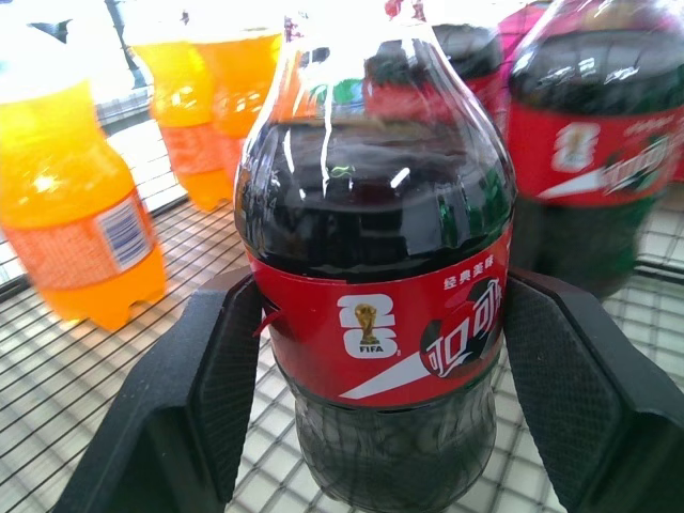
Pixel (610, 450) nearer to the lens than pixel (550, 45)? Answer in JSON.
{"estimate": true}

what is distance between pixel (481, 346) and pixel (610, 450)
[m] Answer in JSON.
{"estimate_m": 0.031}

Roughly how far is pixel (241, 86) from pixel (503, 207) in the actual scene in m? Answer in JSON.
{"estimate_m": 0.204}

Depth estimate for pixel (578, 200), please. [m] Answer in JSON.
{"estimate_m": 0.151}

